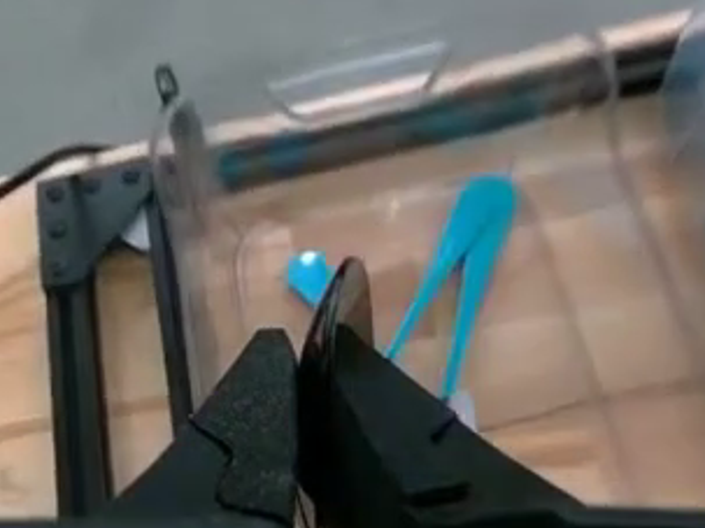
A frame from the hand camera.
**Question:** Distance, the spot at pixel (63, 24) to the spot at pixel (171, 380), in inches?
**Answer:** 53.5 inches

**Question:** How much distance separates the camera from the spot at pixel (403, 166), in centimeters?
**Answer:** 38.3 centimeters

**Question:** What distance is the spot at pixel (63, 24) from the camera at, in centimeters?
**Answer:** 147.1 centimeters

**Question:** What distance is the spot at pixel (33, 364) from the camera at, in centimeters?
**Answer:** 35.4 centimeters

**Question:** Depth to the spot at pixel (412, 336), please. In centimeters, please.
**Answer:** 35.3 centimeters

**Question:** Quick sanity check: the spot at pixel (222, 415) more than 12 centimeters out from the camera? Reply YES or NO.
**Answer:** NO

